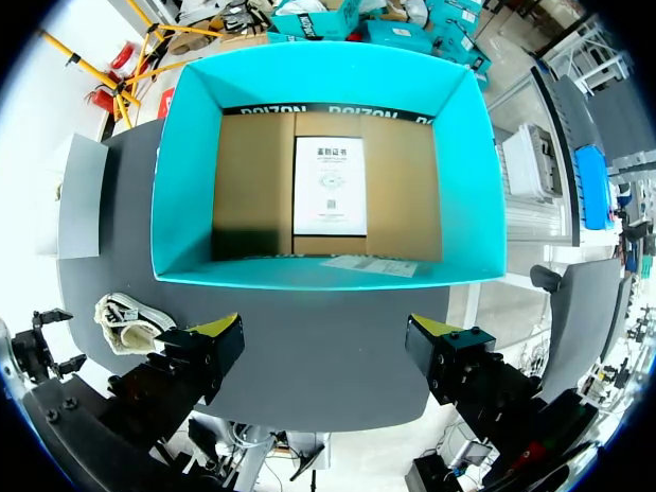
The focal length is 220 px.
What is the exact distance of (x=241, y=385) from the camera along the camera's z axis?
356 millimetres

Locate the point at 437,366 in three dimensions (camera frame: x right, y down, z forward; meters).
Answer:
(0.046, 0.051, 0.077)

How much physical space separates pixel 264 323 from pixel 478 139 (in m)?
0.432

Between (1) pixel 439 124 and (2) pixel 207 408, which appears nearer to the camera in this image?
(1) pixel 439 124

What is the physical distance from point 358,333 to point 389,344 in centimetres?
6.2

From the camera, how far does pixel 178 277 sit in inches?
7.88

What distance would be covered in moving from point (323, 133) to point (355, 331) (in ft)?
1.102

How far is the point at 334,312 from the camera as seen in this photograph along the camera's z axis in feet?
1.159

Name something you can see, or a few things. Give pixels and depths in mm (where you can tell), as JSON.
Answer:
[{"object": "paper sheet", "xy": [329, 186], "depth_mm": 346}, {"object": "sneaker", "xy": [129, 318]}, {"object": "shoebox", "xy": [182, 170], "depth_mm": 238}]

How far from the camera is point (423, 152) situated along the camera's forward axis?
1.121 ft

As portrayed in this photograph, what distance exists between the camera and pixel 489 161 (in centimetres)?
21.4

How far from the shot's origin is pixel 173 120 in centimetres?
19.6

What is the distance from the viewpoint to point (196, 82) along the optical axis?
217mm

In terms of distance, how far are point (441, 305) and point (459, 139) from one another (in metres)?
0.283

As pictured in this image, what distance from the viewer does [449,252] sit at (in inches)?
12.81

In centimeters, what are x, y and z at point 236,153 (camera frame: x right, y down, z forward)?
(-15.6, -15.8, 33.7)

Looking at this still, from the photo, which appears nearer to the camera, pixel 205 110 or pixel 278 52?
pixel 278 52

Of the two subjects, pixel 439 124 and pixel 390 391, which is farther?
pixel 390 391
